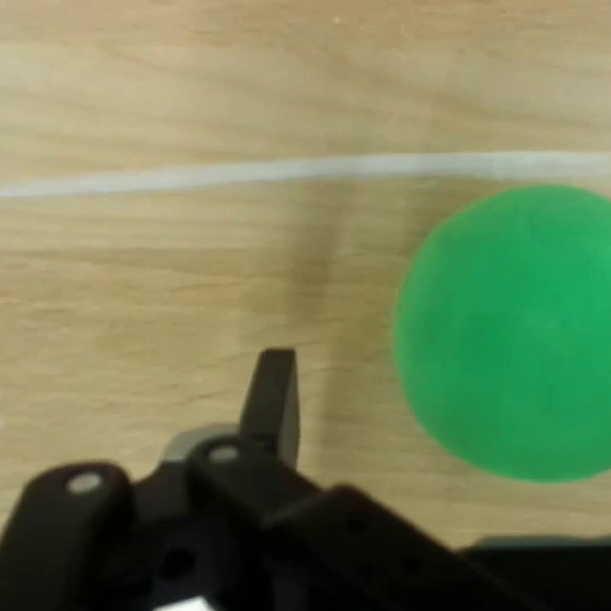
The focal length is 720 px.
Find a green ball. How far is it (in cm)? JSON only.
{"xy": [547, 311], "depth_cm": 12.4}
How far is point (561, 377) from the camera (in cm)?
12.6
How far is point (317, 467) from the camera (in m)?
0.186
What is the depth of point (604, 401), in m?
0.128
